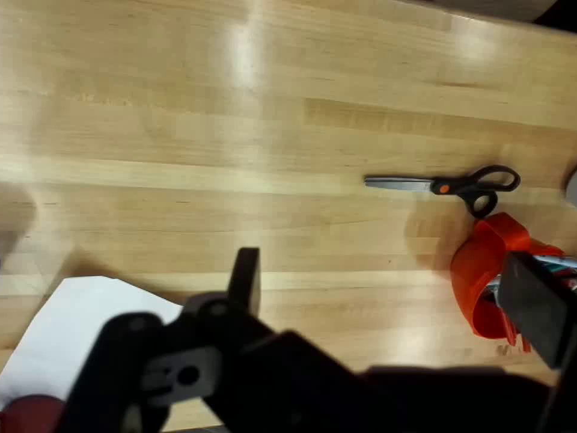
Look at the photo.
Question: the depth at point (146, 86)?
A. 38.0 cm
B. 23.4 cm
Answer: A

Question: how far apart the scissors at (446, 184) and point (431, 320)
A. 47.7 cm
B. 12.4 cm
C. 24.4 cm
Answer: C

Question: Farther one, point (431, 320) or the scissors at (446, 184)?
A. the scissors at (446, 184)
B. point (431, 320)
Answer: B

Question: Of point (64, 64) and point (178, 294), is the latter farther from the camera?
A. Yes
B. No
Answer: A

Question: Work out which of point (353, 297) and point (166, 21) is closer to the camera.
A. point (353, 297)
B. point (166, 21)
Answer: B

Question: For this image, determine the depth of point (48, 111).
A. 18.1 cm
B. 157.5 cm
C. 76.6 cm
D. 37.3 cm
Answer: D

